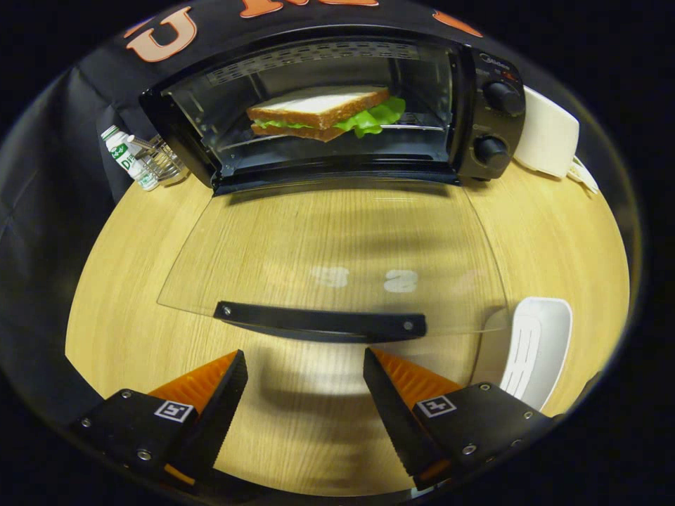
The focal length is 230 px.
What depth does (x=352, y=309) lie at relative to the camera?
166 mm

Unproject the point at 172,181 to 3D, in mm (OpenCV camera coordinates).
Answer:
(-249, -133, 274)

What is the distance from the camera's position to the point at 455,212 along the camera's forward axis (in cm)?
18.8

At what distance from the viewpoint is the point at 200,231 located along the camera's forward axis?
0.734ft

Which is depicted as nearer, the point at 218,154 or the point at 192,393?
the point at 192,393

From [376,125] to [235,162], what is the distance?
0.163 meters

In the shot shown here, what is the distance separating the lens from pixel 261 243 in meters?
0.203

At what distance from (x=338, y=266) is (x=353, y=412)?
5.15 inches

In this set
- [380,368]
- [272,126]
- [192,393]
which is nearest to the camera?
[192,393]

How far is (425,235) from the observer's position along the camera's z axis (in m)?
0.183

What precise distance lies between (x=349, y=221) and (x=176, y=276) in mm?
193

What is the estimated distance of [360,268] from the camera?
0.590 feet

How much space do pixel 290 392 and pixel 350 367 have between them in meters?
0.051

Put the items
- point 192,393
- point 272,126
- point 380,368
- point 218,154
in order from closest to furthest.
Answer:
point 192,393 → point 380,368 → point 272,126 → point 218,154

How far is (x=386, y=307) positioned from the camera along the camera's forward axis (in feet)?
0.536

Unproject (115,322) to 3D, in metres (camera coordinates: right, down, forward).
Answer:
(-0.302, 0.110, 0.192)

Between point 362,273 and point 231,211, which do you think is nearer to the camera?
point 362,273

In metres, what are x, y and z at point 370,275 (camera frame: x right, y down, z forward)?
(0.026, 0.020, 0.176)

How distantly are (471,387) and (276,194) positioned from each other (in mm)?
239

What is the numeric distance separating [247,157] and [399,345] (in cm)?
27.1

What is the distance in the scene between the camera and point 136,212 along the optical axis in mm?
285

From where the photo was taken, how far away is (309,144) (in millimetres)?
237

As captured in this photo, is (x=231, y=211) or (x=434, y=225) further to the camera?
(x=231, y=211)
